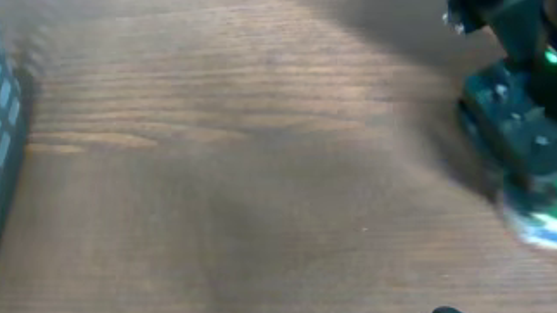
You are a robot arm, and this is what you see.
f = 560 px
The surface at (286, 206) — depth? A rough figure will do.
around 417 millimeters
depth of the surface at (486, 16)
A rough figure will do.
around 308 millimeters
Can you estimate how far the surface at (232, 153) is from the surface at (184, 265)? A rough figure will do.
around 95 millimeters
